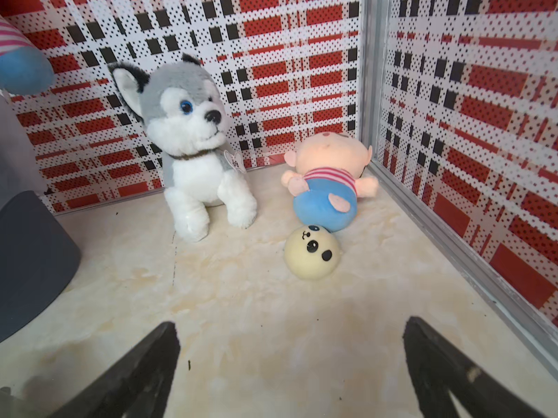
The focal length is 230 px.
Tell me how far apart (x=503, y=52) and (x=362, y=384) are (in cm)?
35.3

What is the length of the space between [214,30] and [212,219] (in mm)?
319

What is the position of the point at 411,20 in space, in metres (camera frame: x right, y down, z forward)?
(0.214, -0.284, 0.365)

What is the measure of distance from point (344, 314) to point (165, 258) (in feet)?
0.885

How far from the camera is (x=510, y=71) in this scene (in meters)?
0.242

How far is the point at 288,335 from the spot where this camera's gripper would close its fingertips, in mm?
169

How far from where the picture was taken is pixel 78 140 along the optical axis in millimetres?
496

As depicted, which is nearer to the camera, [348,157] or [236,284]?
[236,284]

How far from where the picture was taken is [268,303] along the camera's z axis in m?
0.279

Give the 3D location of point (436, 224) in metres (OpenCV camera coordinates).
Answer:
(0.253, 0.024, 0.364)

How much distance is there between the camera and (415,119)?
406mm

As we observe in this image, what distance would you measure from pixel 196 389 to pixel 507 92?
1.431ft

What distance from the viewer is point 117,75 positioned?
28.0cm

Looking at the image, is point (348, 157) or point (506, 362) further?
point (348, 157)

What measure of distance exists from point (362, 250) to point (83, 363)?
0.344 metres

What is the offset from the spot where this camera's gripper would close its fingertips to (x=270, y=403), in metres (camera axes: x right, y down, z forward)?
(-0.012, 0.110, 0.112)

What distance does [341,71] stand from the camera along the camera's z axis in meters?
0.492

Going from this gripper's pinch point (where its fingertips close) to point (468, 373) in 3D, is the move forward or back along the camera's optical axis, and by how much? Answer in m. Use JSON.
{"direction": "back", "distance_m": 0.031}

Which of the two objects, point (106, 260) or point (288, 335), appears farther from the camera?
point (106, 260)

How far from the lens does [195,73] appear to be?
0.302 metres

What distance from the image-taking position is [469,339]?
8.40 inches

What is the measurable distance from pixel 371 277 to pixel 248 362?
0.163 meters

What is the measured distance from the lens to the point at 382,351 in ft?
0.722

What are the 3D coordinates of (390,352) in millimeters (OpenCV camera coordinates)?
(106, 127, 219)

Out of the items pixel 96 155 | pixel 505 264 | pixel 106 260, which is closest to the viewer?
pixel 505 264

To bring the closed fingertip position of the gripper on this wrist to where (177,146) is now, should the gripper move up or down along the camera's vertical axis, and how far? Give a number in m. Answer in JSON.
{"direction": "up", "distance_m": 0.126}

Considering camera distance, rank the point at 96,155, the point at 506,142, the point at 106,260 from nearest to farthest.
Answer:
1. the point at 506,142
2. the point at 106,260
3. the point at 96,155
